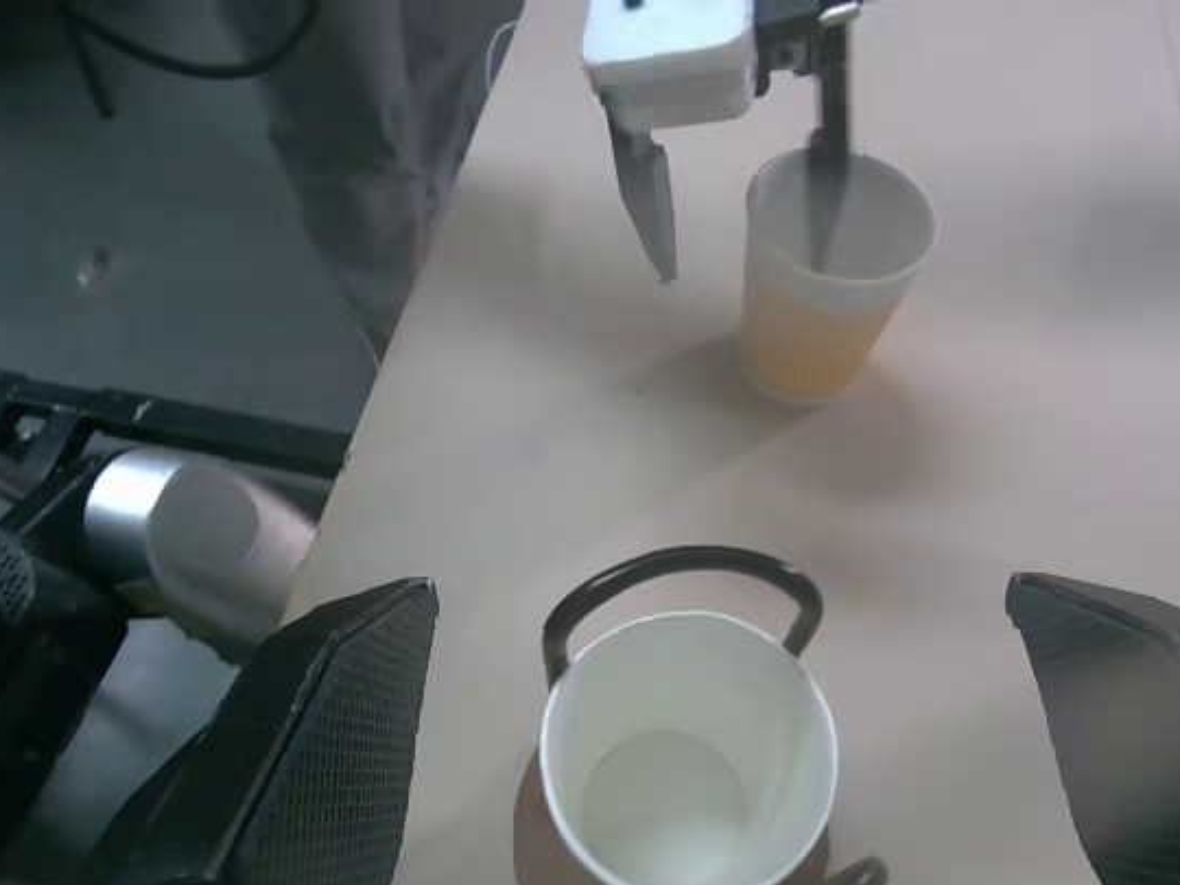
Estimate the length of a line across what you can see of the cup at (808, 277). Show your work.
Actual span ≈ 6.1 cm
Edge pixels: (746, 274), (910, 282)
Span in the image = √((910 − 746)² + (282 − 274)²) = 164 px
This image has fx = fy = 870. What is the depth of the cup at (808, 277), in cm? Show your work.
Depth = focal length × actual span ÷ span in the image = 870 × 6.1 ÷ 164 = 32.4 cm
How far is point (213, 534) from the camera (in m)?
0.463
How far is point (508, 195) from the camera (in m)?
0.433
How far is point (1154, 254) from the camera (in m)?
0.442
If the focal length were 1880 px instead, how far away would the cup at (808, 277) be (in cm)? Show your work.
Depth = focal length × actual span ÷ span in the image = 1880 × 6.1 ÷ 164 = 69.9 cm
